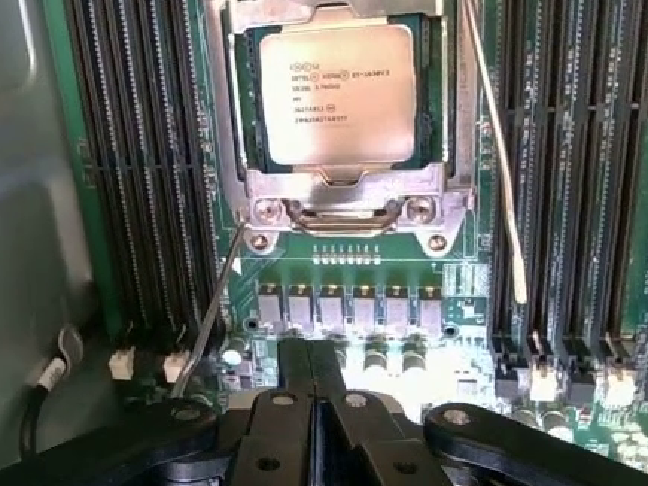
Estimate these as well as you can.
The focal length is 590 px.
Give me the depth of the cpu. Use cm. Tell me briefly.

In camera coordinates, the cpu has a depth of 16.7 centimetres.

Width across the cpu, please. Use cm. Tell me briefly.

The cpu is approximately 4.4 centimetres in width.

